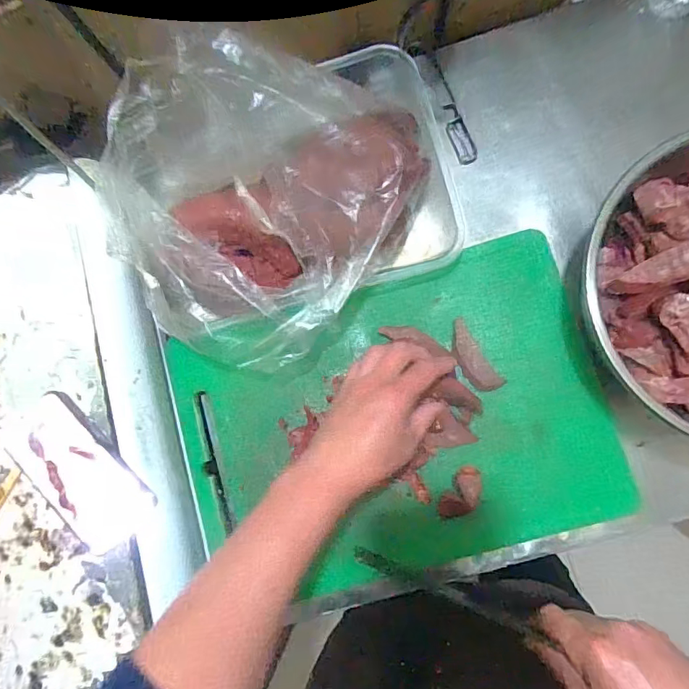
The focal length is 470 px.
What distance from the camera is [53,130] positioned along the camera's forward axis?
20.41 inches

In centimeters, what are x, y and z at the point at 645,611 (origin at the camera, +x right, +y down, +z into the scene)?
(77.5, 68.5, 120.6)

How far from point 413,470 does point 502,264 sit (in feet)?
0.819

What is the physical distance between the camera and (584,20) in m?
0.576

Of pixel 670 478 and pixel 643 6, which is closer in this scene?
pixel 643 6

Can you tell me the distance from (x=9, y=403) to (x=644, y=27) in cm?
85.2

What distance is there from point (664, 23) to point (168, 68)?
582 mm

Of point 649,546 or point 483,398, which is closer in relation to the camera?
point 483,398

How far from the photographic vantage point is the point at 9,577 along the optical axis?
18.79 inches

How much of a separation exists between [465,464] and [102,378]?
396mm

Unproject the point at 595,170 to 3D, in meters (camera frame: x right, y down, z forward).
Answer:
(0.295, -0.204, 0.551)

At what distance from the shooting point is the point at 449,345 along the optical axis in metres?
0.529

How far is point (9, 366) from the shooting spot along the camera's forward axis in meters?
0.500

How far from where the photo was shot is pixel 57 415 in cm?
48.4

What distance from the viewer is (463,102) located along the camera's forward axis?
572 mm

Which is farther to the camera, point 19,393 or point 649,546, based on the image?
point 649,546

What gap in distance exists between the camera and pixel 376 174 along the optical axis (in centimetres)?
47.2

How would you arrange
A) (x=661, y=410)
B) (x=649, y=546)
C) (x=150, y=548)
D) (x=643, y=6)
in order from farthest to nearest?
(x=649, y=546)
(x=643, y=6)
(x=150, y=548)
(x=661, y=410)

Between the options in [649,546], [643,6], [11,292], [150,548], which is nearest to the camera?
[150,548]

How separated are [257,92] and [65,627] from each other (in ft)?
1.818

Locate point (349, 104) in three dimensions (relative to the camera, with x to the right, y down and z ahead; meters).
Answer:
(0.005, -0.242, 0.473)

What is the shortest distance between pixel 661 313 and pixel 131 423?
55.5cm

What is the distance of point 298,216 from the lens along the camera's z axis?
1.569ft
